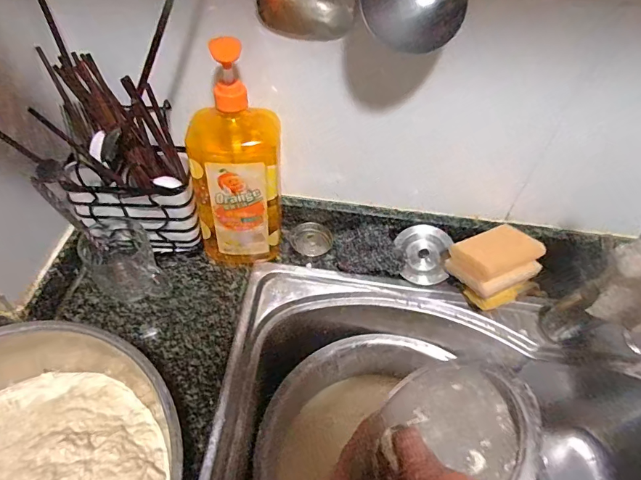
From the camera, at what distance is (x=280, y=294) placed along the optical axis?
0.543 metres

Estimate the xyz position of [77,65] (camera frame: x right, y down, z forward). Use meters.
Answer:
(-0.257, -0.184, 0.427)

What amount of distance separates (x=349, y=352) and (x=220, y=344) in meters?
0.196

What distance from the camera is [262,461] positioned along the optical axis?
489 millimetres

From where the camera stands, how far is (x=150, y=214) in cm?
49.7

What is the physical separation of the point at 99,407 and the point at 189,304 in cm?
16.1

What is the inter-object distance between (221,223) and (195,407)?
21.2 cm

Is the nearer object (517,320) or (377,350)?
(517,320)

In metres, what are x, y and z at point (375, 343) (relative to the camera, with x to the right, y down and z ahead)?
(0.077, 0.147, 0.601)

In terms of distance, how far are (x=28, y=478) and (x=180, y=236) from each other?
0.943ft

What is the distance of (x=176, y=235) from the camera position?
20.63 inches

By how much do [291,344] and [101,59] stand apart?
0.423 m

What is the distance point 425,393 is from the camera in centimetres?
40.0

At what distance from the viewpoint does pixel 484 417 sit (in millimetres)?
394

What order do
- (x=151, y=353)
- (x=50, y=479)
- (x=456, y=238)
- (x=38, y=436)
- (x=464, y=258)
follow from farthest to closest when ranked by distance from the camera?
(x=456, y=238) → (x=464, y=258) → (x=151, y=353) → (x=38, y=436) → (x=50, y=479)

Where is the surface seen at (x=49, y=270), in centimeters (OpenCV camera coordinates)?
(-32.1, 3.7, 47.7)

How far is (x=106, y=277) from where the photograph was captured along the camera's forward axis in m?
0.474

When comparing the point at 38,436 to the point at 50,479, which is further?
the point at 38,436

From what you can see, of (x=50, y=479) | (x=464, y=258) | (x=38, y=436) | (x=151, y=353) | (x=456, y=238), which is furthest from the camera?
(x=456, y=238)

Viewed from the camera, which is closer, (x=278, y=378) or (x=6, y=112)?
(x=6, y=112)

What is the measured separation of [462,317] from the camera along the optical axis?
0.554m

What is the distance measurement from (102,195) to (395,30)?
1.178ft

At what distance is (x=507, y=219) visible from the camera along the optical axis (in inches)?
23.08
